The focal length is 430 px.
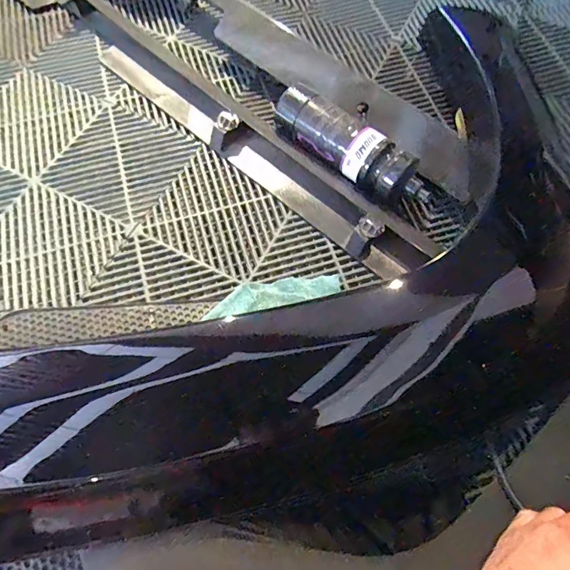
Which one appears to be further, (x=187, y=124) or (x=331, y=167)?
(x=187, y=124)

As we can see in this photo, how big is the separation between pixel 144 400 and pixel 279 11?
81.0cm

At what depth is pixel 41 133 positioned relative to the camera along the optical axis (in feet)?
2.328

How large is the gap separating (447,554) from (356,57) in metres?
0.797

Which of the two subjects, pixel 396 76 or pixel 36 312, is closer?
pixel 36 312

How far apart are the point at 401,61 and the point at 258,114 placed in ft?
0.998

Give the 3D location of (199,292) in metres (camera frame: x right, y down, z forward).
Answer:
(-0.122, 0.010, 0.608)

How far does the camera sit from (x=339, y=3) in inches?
34.30

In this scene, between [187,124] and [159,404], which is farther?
[187,124]

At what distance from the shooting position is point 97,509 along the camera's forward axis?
35.5 centimetres

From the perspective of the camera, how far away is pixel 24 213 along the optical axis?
64.5 centimetres

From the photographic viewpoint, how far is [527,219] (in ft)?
1.860

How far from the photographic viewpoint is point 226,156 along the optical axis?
694 mm

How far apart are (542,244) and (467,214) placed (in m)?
0.103

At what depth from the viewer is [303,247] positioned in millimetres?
635

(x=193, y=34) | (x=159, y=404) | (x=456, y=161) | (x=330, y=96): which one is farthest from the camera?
(x=193, y=34)

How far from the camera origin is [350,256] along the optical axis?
2.035ft

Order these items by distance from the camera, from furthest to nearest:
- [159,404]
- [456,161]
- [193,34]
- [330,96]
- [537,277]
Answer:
1. [193,34]
2. [330,96]
3. [456,161]
4. [537,277]
5. [159,404]

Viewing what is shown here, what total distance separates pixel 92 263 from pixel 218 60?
44.8cm

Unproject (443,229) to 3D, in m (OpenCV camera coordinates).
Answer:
(0.233, -0.082, 0.627)

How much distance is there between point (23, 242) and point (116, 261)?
0.143m

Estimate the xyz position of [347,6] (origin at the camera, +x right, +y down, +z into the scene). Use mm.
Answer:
(127, -566, 863)

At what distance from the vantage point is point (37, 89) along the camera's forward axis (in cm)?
75.0
